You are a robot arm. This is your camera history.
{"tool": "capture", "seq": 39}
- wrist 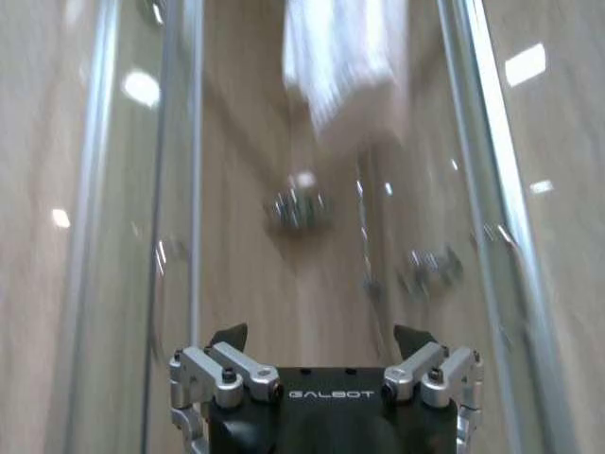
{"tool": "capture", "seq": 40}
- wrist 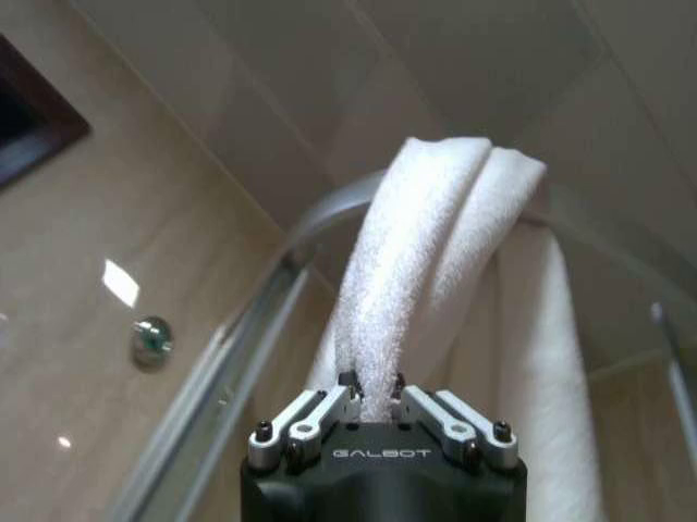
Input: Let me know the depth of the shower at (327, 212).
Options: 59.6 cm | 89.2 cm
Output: 59.6 cm
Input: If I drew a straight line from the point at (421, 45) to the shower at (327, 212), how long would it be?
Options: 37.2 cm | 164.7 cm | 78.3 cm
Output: 37.2 cm
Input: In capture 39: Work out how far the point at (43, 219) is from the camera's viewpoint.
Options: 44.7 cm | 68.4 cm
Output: 68.4 cm
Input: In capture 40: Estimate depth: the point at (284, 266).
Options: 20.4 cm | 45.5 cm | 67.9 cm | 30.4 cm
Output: 67.9 cm
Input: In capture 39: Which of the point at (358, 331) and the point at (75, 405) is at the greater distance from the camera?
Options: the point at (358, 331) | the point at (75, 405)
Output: the point at (358, 331)
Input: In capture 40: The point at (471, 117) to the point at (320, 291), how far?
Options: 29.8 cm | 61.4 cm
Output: 61.4 cm
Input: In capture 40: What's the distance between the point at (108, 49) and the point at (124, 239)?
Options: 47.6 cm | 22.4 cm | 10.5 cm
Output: 47.6 cm
